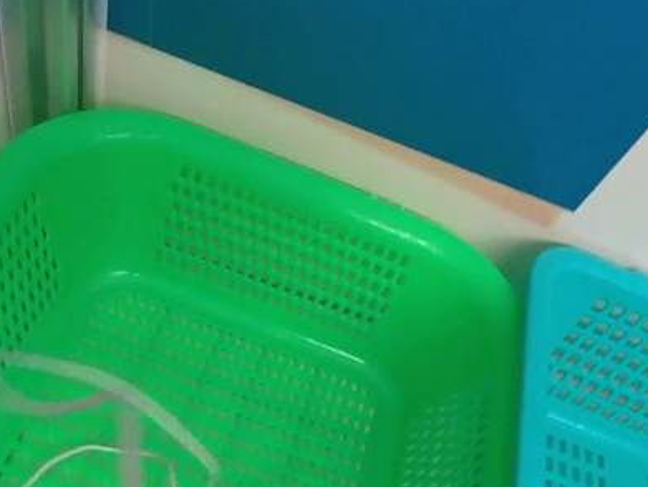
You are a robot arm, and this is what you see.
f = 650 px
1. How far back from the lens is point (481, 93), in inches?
It's roughly 11.8 inches from the lens.
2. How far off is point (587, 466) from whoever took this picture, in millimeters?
Depth: 385 millimeters.
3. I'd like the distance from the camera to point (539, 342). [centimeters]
The camera is 29.9 centimeters from point (539, 342).
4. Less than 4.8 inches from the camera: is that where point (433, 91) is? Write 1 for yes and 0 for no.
0
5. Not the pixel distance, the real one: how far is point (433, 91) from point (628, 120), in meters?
Straight line: 0.088 meters.
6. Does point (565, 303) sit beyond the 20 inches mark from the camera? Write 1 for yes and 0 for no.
0
